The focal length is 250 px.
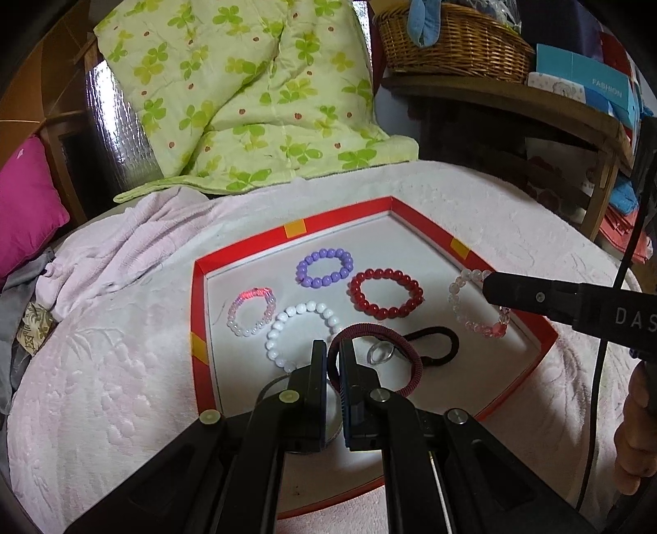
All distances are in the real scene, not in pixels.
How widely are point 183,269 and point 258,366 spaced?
21.9 centimetres

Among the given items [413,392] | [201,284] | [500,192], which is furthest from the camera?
[500,192]

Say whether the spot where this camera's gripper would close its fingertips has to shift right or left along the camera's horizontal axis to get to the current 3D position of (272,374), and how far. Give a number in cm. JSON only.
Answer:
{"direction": "left", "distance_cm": 4.2}

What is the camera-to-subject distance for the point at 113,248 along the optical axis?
0.32 meters

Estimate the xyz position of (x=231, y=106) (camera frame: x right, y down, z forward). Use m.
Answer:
(-0.277, -0.503, 0.553)

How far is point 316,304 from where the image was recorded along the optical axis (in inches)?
8.53

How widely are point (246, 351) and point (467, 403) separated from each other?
0.18 m

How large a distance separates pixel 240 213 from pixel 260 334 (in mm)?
290

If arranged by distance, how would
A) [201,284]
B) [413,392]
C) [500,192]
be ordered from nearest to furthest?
[413,392]
[201,284]
[500,192]

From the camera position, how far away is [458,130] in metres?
0.81

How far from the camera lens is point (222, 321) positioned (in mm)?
224

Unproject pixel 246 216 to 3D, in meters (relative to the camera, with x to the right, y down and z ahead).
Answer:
(-0.142, -0.114, 0.410)

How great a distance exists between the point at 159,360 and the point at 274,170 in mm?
471

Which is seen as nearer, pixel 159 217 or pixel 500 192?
pixel 159 217

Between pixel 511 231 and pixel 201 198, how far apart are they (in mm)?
588

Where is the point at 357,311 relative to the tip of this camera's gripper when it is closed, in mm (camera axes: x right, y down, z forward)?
(25, -10, 85)

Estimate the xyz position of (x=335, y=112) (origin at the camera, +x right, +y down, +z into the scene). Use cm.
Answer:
(2.0, -49.7, 61.8)

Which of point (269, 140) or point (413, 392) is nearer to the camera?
point (413, 392)

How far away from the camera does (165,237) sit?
367mm

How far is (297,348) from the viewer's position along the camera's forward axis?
0.638 ft

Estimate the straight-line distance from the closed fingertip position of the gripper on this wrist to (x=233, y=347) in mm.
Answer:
110

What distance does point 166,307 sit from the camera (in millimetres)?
255

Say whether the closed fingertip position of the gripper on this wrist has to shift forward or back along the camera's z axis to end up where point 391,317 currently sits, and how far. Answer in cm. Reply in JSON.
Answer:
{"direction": "forward", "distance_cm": 7.4}

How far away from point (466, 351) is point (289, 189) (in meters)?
0.42

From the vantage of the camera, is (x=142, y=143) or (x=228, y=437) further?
(x=142, y=143)

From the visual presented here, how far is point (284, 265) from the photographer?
0.27 m

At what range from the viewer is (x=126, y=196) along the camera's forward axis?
459 millimetres
